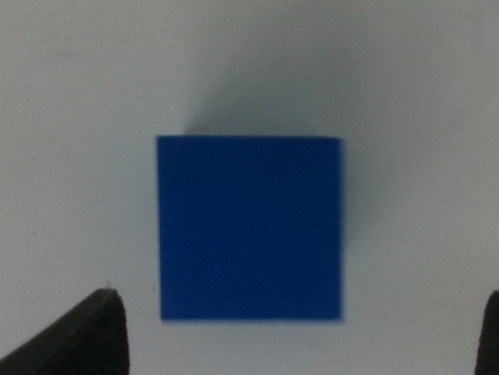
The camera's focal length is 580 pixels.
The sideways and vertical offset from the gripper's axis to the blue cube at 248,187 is twelve millimetres to the left and seventeen millimetres up.
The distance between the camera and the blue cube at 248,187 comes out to one hundred fifty-one millimetres.
